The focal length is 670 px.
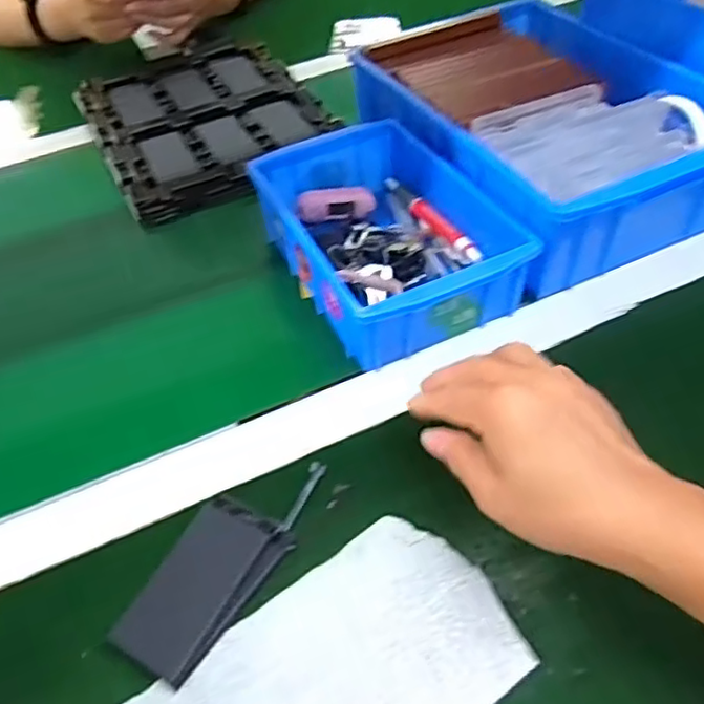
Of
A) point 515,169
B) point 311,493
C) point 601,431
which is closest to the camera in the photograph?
point 601,431

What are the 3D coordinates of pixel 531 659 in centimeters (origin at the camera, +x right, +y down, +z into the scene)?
(8.2, 14.1, 31.6)

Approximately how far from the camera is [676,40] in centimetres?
51.7

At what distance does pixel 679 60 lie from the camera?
0.518 metres

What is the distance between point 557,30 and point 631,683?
0.530m

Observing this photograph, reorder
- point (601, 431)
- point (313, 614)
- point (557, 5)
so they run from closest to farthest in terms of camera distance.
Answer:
point (601, 431) → point (313, 614) → point (557, 5)

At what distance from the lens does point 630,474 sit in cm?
29.0

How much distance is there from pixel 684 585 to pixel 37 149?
2.175 feet

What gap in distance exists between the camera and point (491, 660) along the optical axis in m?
0.318

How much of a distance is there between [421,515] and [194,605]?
127 millimetres

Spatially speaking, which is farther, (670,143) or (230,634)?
(670,143)

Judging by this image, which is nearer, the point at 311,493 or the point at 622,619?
the point at 622,619

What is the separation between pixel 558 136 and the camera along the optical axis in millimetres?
482

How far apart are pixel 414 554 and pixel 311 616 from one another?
6.2 cm

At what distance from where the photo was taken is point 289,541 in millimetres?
358

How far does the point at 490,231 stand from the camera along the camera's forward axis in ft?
1.568

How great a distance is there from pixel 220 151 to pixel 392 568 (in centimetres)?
42.6

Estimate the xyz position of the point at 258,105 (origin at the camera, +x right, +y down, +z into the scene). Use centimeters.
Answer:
(-9.5, -25.0, 66.4)

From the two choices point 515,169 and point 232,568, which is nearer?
point 232,568

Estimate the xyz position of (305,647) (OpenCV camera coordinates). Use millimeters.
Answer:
(-23, 143, 326)

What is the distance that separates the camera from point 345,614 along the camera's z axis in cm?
33.5

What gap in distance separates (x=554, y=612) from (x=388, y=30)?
2.247 ft

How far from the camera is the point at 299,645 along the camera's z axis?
32.7cm
